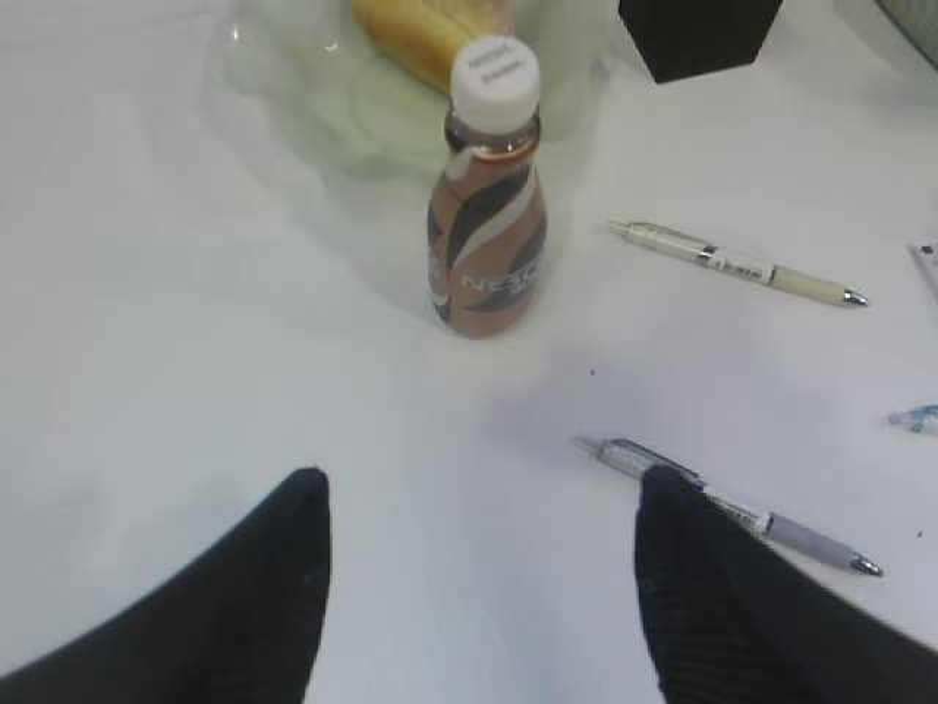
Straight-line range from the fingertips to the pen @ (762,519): 10.5 inches.
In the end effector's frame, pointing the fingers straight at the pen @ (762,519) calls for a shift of 5.3 inches right and 5.3 inches down.
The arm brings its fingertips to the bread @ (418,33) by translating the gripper 1.4 inches left, 3.2 inches up and 14.0 inches forward.
